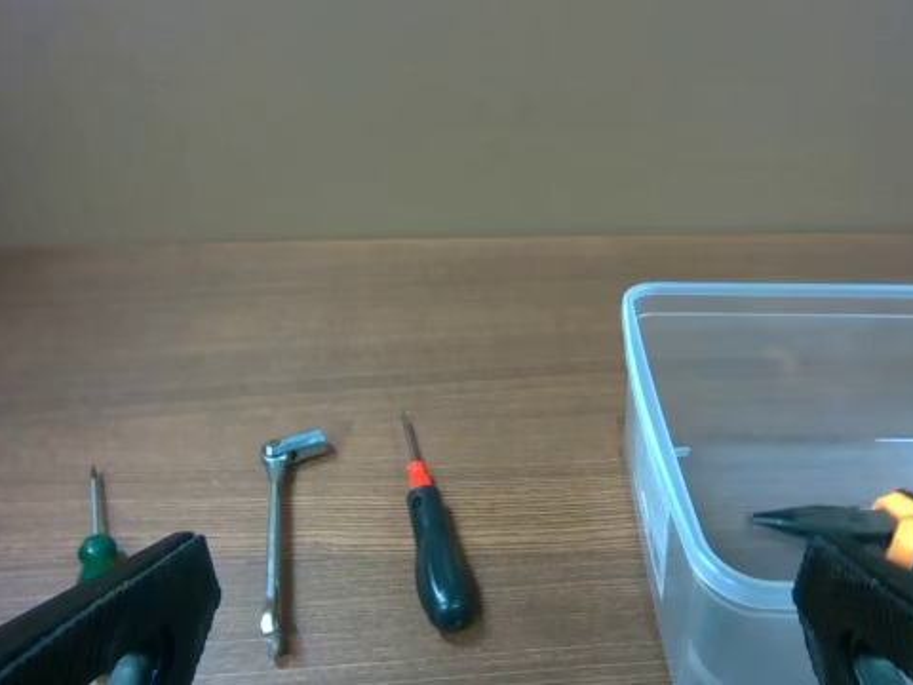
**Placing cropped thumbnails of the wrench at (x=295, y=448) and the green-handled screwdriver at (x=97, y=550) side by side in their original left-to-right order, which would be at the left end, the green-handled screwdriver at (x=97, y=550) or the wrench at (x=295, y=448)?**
The green-handled screwdriver

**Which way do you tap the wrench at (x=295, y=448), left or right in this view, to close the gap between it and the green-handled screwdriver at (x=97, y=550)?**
Left

